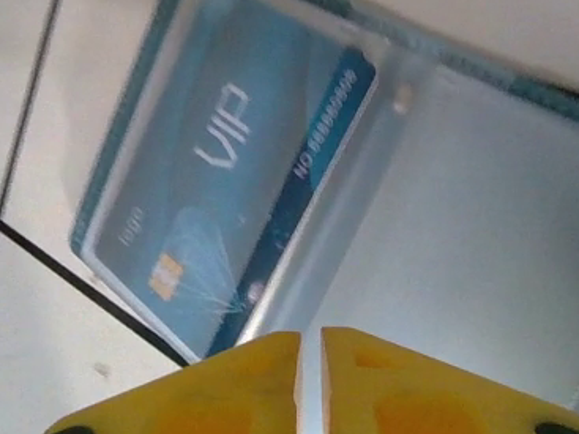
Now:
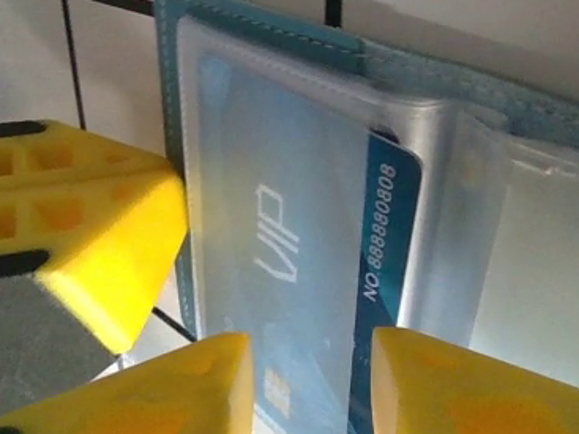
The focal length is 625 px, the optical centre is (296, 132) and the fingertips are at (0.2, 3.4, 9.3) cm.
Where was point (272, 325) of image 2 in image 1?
[188, 210]
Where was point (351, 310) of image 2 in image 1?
[277, 187]
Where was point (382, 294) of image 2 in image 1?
[311, 172]
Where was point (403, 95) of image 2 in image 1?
[373, 31]
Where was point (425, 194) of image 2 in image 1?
[370, 98]
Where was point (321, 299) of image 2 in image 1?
[250, 182]
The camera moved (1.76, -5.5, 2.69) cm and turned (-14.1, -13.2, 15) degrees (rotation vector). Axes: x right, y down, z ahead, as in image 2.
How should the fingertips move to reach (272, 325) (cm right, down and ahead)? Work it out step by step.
Same point in image 1: (188, 210)
Lens distortion: small
Without the rotation = (188, 210) rotated by (14.1, 13.2, -15) degrees = (336, 63)
Shift in y = 63 - 325 = -262 px
Pixels from centre = 63 - 132 = -69 px
Depth = (focal length · move down - pixels from centre · move ahead) / shift = (625 · (-5.5) - (-69) · 2.69) / (-262) = (-3437.5 - (-185.61)) / (-262) = -3251.89 / (-262) = 12.4 cm
Right of the camera = (x - centre x) · depth / focal length = (272 - 296) · 12.4 / 625 = -0.5 cm
Down from the camera = (y - centre y) · depth / focal length = (325 - 132) · 12.4 / 625 = 3.8 cm
From the fingertips = (right, down, depth) - fingertips = (-0.5, 3.8, 12.4) - (0.2, 3.4, 9.3) = (-0.7, 0.4, 3.1) cm
Would closing now pinch that exact spot? no
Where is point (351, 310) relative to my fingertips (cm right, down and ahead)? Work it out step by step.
Same point in image 1: (277, 187)
Lens distortion: small
Without the rotation = (277, 187) rotated by (14.1, 13.2, -15) degrees = (417, 17)
Shift in y = 17 - 310 = -293 px
Pixels from centre = 17 - 132 = -115 px
Depth = (focal length · move down - pixels from centre · move ahead) / shift = (625 · (-5.5) - (-115) · 2.69) / (-293) = (-3437.5 - (-309.35)) / (-293) = -3128.15 / (-293) = 10.7 cm
Right of the camera = (x - centre x) · depth / focal length = (351 - 296) · 10.7 / 625 = 0.9 cm
Down from the camera = (y - centre y) · depth / focal length = (310 - 132) · 10.7 / 625 = 3.0 cm
From the fingertips = (right, down, depth) - fingertips = (0.9, 3.0, 10.7) - (0.2, 3.4, 9.3) = (0.7, -0.4, 1.4) cm
Would closing now pinch that exact spot? maybe
